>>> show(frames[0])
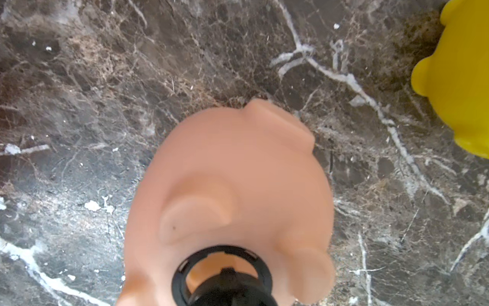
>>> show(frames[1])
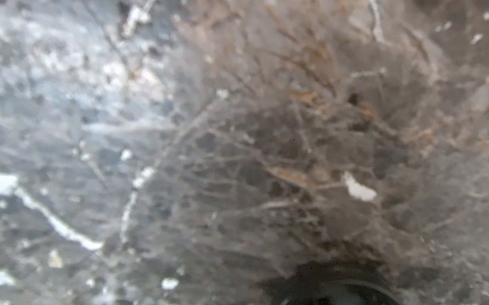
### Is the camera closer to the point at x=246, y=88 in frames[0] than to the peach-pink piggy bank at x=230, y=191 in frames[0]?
No.

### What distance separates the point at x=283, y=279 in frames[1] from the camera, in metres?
Looks like 0.098 m.

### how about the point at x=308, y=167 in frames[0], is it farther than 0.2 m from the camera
No.

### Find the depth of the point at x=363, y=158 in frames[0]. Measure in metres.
The camera is 0.219 m from the point at x=363, y=158 in frames[0].

